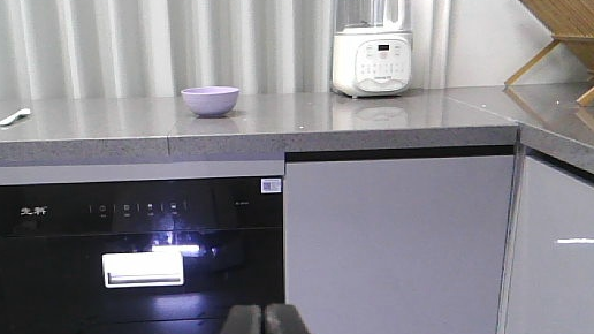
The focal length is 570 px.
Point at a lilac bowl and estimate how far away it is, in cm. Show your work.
Location: (210, 99)
Edges: (184, 102), (236, 102)
Size in pixels = 236 − 184 = 52 px
True size ≈ 11.8 cm
Distance = focal length × true size / size in pixels = 570 × 11.8 / 52 = 129.3 cm
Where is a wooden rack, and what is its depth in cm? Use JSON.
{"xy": [575, 31], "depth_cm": 150.0}
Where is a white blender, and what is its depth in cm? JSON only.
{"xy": [371, 27], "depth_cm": 154.2}
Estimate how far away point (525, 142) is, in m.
1.11
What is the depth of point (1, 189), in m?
1.14
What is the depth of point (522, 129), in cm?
112.6
